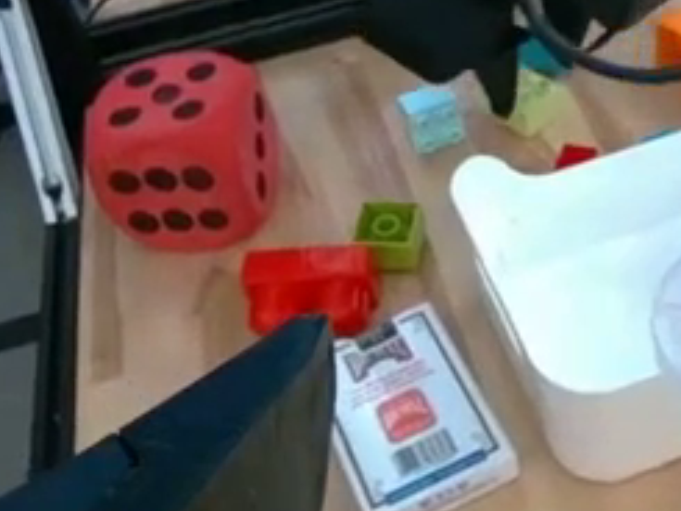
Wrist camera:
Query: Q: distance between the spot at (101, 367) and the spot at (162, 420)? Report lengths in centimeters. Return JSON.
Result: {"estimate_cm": 40.8}
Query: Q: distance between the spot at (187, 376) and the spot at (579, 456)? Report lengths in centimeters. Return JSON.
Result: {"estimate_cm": 19.7}
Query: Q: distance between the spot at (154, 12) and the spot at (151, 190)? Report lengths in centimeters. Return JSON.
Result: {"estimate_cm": 24.1}
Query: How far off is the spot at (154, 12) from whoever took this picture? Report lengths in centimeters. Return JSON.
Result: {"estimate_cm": 67.3}
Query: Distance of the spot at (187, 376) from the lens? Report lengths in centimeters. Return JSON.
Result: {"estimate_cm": 45.9}
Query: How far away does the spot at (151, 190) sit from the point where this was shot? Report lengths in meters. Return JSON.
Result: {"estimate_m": 0.482}
